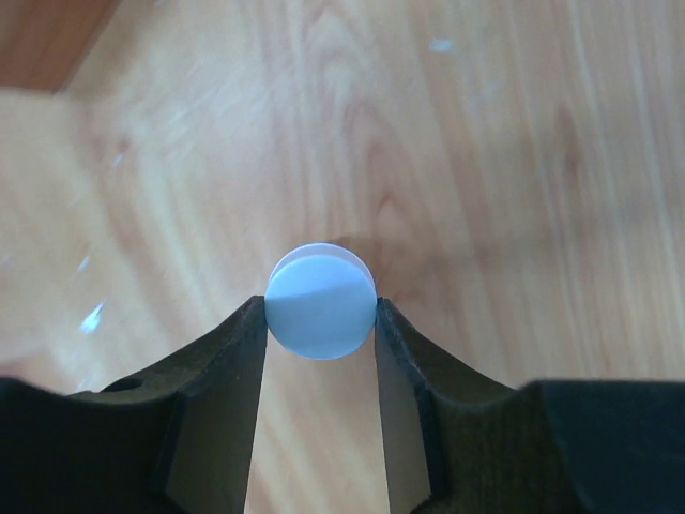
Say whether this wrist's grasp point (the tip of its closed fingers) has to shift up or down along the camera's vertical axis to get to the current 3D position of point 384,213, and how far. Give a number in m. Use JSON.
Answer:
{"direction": "up", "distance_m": 0.035}

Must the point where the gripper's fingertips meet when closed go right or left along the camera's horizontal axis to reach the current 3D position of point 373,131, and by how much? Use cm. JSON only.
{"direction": "right", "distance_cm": 1.9}

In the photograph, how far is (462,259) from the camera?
16.3cm

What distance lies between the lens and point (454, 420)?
0.158ft

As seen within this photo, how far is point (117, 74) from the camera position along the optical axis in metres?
0.161

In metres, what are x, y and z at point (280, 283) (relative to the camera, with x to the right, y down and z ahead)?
(-0.019, 0.010, 0.138)

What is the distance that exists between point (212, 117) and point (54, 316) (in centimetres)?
12.6

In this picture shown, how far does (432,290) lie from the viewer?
0.553 ft

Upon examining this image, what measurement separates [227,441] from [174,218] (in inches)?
4.26

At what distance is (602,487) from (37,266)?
0.742 feet

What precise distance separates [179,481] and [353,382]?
0.405 feet

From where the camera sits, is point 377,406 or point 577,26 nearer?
point 577,26

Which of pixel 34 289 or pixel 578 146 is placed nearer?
pixel 578 146

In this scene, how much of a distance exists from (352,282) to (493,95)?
0.270 ft

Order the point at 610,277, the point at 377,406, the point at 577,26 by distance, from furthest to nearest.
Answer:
1. the point at 377,406
2. the point at 610,277
3. the point at 577,26

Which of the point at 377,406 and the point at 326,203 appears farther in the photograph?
the point at 377,406

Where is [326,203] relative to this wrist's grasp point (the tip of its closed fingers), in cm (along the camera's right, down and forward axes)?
(0.2, -3.9, 1.5)

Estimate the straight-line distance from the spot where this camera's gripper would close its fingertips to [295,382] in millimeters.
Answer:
57

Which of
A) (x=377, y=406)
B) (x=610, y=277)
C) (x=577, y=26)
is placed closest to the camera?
(x=577, y=26)

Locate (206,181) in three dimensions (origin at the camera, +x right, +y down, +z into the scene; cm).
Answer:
(-5.4, -2.9, 16.8)

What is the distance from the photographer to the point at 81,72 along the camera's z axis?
16.3cm

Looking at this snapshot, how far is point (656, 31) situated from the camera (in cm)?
13.4

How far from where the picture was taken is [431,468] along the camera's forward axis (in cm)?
6.1

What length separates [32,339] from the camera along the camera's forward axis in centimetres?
20.3

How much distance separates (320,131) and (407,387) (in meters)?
0.108

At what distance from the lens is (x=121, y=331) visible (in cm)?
19.4

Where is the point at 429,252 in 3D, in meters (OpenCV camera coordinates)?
(0.036, -0.001, 0.164)
